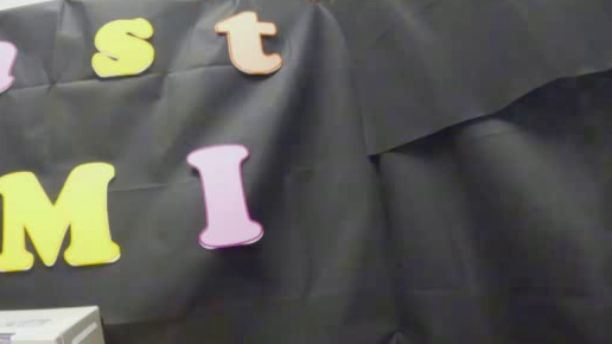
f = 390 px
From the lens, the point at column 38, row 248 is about 0.790 m away.
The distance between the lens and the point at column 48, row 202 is 0.837 m.
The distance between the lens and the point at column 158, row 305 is 0.851 m.
